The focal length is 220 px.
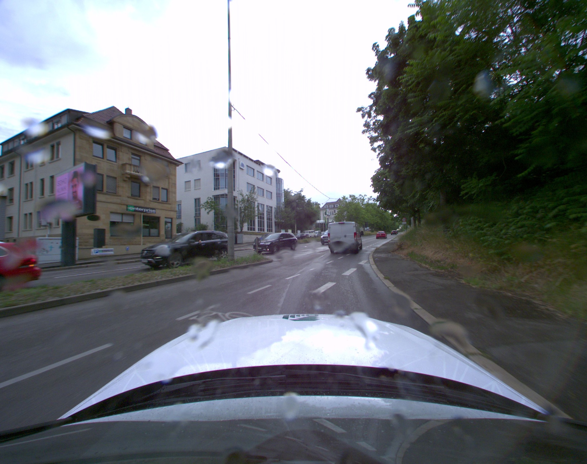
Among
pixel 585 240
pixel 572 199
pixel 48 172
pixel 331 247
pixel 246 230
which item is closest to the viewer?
pixel 585 240

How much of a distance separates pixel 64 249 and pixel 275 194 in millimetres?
40092

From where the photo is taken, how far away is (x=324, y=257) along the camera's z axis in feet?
44.0

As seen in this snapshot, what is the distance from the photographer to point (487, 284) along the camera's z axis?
17.4 ft

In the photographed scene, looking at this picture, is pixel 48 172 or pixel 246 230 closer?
pixel 48 172

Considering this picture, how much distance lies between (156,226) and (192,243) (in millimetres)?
23372

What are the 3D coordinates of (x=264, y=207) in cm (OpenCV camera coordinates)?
(-731, -505, 4830)

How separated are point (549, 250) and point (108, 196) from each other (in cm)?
3017

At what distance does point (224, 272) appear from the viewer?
8846 mm

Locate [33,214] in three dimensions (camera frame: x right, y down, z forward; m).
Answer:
(-27.68, -1.63, 23.01)

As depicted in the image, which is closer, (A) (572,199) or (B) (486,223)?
(A) (572,199)

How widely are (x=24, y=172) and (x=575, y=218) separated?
4207 centimetres

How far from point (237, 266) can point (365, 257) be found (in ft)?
24.3

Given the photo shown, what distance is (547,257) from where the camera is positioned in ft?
15.3

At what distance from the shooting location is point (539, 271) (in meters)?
4.70

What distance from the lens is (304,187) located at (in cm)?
6639

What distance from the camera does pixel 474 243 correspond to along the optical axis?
6874 millimetres

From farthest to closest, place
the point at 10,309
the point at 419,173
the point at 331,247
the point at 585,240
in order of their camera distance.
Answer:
the point at 331,247 > the point at 419,173 > the point at 585,240 > the point at 10,309

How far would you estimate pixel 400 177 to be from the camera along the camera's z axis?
12151mm

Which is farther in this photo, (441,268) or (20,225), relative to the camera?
(20,225)

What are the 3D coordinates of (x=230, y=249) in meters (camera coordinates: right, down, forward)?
(-3.26, 0.91, 10.73)

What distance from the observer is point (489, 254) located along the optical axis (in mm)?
6042

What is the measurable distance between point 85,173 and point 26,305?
11.8 meters
